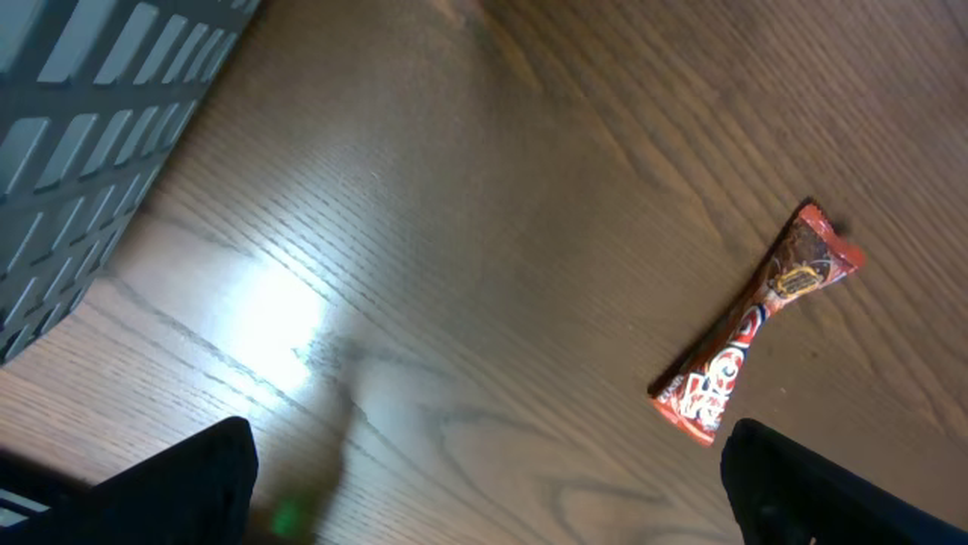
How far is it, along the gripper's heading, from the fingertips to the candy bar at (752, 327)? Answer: 213 millimetres forward.
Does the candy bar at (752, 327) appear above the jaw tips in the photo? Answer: Yes.
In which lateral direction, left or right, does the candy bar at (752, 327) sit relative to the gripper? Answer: Right, judging by the image.
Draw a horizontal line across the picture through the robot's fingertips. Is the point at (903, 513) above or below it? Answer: In the picture, the point at (903, 513) is below the robot's fingertips.
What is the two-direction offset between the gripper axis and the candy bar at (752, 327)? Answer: The gripper should go 181 millimetres right and 108 millimetres down.
